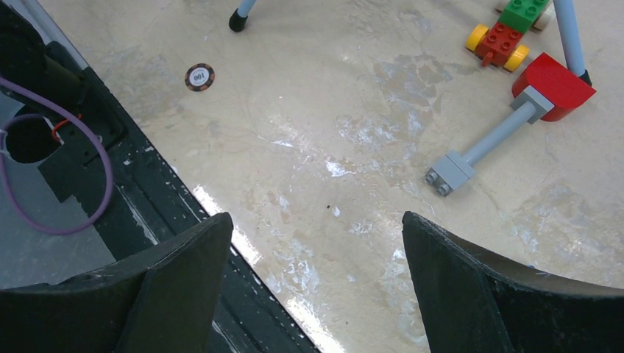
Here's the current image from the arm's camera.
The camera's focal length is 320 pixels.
Which side of the small round token near (200, 73), left or right, should a spoon go if it must sit between the small round token near (200, 73) and the red block near (547, 75) in the picture?
right
If the gripper were directly over the red block near (547, 75) but should be over the small round token near (200, 73), which way should it shift to correct the error, left or right?
left
